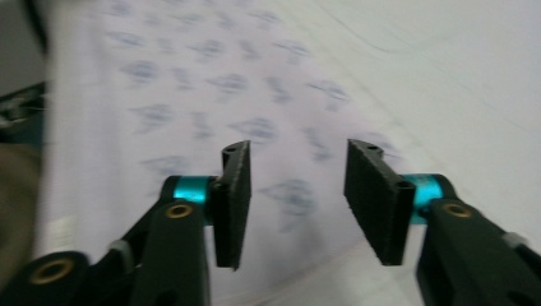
The surface at [283, 253] or the surface at [371, 80], farther from camera?
=> surface at [371, 80]
Find how much deeper the pale lilac towel at pixel [211, 109] is than the surface at [232, 174] in this image. [cm] Number only.
=> 13.6
Estimate how far from the lens the surface at [366, 115] is. [cm] Number only.
=> 18.9
What's the camera depth reading for the surface at [269, 148] in cm? Number only.
=> 18.7
Depth estimate for the surface at [486, 208], please. [cm] Number only.
=> 14.9
Estimate the camera's range to the surface at [276, 13]. [cm] Number only.
=> 28.0
need distance the surface at [232, 174] to the pale lilac towel at pixel [211, 109]
[cm] Number only.
=> 14.6
